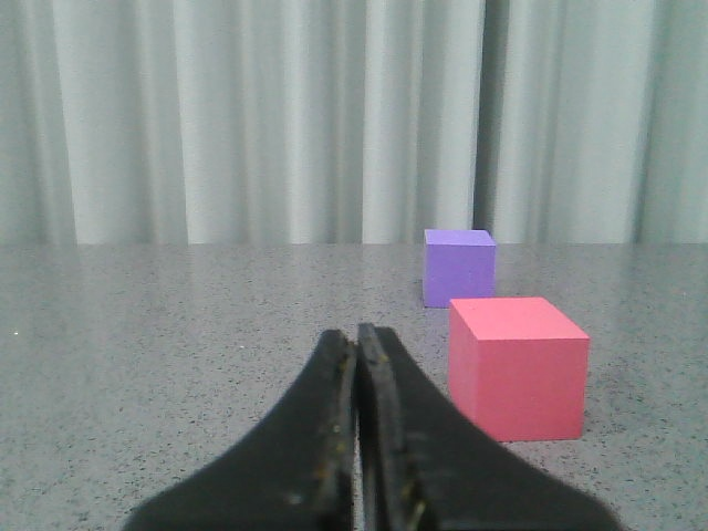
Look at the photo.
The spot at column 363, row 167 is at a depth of seventy-one centimetres.
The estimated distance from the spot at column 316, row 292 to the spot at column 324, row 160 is twenty-four centimetres.
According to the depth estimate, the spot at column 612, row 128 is sixty-nine centimetres from the camera.
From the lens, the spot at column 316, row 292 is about fifty-three centimetres away.
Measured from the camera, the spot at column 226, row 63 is sixty-eight centimetres away.
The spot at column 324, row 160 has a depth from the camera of seventy-one centimetres.
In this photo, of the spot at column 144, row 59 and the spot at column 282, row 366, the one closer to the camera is the spot at column 282, row 366.
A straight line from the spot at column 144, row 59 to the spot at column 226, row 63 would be eleven centimetres long.
